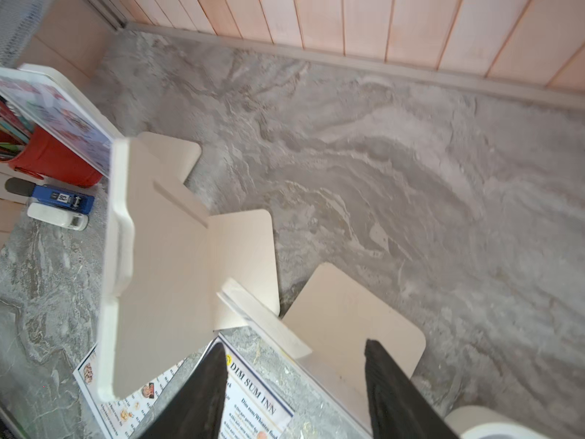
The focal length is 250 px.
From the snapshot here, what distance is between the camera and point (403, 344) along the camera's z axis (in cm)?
28.6

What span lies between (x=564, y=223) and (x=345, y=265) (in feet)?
0.811

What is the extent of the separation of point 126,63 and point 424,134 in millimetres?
620

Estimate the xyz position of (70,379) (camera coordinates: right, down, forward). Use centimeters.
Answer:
(-36.1, 24.4, 40.9)

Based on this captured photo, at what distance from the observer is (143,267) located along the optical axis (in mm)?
184

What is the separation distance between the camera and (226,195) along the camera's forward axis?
40.1cm

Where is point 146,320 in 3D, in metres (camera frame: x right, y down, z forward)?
(-0.107, 0.069, 0.183)

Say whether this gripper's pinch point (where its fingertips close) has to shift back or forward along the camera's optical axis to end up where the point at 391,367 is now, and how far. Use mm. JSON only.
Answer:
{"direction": "back", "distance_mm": 22}

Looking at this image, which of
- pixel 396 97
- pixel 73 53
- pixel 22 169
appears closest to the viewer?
pixel 396 97

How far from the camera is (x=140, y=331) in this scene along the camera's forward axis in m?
0.175

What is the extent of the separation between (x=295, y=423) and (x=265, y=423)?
40mm

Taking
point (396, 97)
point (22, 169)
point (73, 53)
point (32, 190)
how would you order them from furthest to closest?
point (73, 53) → point (32, 190) → point (22, 169) → point (396, 97)

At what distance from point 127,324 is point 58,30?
69.1 centimetres

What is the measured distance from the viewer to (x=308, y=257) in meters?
0.342

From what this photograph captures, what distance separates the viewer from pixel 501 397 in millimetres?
254

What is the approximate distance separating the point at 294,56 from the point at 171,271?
379 millimetres

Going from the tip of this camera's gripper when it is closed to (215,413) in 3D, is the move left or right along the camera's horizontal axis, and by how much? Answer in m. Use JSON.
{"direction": "left", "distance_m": 0.033}

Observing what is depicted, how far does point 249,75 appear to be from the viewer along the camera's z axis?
43.8cm

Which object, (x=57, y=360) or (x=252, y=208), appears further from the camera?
(x=57, y=360)

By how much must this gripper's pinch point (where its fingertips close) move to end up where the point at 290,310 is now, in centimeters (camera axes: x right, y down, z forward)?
(-1.0, 6.4, 23.8)

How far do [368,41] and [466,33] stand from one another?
132 mm

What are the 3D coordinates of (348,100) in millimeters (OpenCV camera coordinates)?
(86, -170, 373)

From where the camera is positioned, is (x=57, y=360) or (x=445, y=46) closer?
(x=445, y=46)

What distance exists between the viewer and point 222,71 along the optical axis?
458mm

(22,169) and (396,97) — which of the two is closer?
(396,97)

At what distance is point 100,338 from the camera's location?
149mm

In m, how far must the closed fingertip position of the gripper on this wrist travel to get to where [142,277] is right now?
0.146
